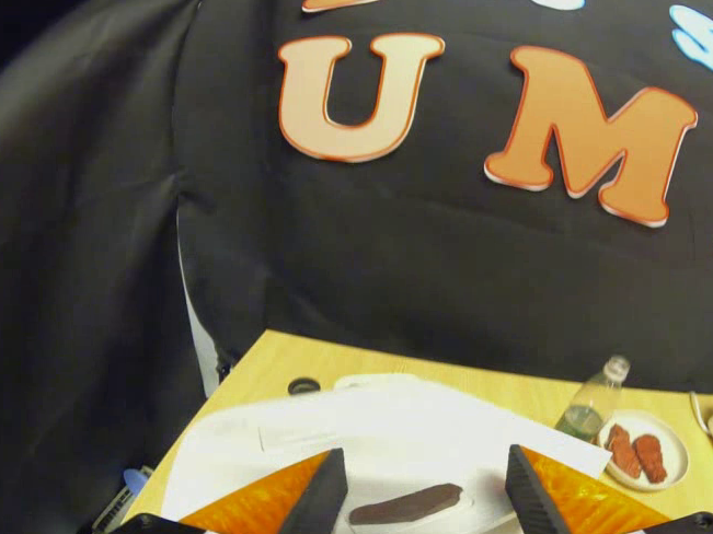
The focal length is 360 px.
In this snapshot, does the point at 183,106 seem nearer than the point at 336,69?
No

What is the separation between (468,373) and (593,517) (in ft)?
2.103

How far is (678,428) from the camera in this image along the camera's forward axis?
16.76 inches

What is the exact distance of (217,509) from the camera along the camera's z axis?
0.085 m

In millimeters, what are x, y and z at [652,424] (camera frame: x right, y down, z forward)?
(566, 331, 431)

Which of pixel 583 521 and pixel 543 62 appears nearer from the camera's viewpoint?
pixel 583 521

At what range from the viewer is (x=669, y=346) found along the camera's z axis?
1.755 ft

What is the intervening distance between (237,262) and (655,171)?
96.8cm

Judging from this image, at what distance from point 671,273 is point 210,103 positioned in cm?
110.6

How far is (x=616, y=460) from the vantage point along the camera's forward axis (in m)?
0.368

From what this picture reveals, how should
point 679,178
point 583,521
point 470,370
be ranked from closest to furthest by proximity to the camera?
point 583,521 < point 679,178 < point 470,370

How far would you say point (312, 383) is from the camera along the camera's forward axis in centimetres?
62.2

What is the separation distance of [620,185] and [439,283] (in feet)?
1.370

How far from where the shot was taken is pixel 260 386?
608 millimetres

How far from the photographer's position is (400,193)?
2.126 ft

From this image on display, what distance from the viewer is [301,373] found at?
656 millimetres

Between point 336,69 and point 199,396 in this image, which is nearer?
point 336,69

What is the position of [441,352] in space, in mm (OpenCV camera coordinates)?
(191, 220, 751)

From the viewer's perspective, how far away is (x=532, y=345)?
2.156 ft

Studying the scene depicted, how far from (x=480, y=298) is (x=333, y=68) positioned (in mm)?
609

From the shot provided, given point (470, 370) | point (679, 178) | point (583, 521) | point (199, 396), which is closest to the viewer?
point (583, 521)

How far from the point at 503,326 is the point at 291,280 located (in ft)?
1.662

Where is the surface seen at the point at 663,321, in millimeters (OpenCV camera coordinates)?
(643, 105, 525)
